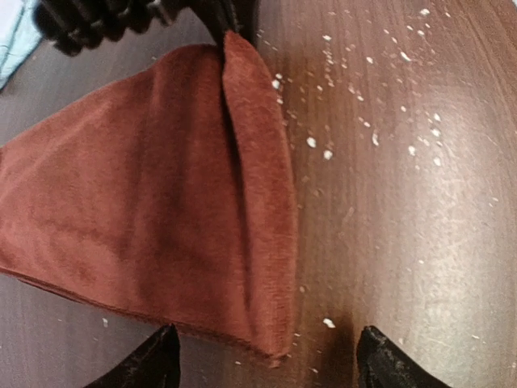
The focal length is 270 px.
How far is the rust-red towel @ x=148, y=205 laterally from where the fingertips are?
Left by 61 millimetres.
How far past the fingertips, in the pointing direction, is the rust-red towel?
52 millimetres.
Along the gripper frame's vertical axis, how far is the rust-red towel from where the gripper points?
Up by 32 millimetres.
